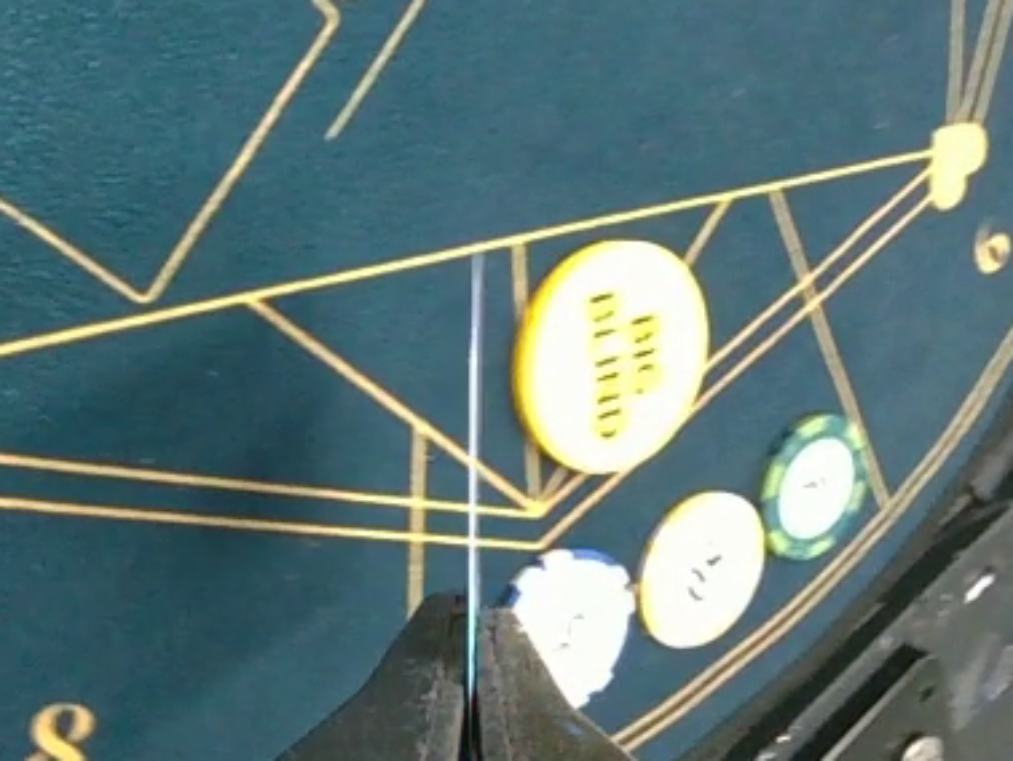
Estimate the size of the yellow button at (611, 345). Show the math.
Real size ~ 5.1 cm
Edges: (611, 239), (611, 475)
Size in the image = 475 - 239 = 236 px
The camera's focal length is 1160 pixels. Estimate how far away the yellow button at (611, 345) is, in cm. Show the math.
Distance from the camera = focal length * real size / size in the image = 1160 * 5.1 / 236 = 25.1 cm
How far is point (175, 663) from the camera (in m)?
0.212
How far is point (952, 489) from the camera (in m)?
0.357
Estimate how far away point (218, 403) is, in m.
0.203
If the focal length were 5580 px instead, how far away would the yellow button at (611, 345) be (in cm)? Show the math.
Distance from the camera = focal length * real size / size in the image = 5580 * 5.1 / 236 = 120.6 cm
